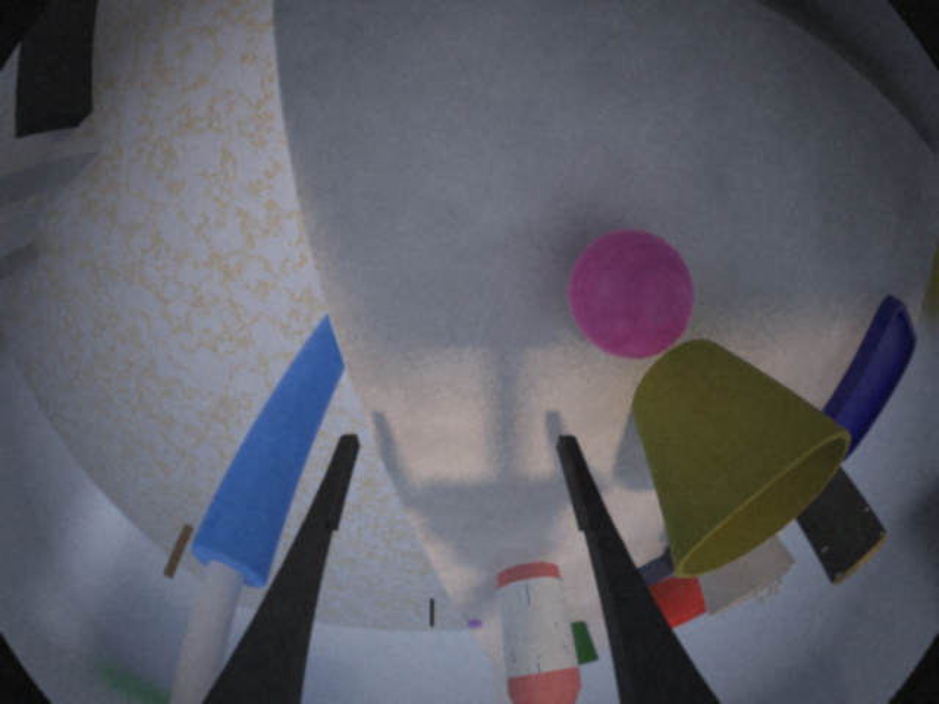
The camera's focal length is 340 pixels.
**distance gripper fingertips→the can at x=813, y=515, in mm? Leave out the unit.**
249

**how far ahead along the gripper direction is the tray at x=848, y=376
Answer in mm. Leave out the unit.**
34

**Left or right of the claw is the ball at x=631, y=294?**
right

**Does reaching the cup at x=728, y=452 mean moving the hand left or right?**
right

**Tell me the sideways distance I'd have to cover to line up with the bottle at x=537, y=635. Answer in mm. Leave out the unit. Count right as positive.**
+54

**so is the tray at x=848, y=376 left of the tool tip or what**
no

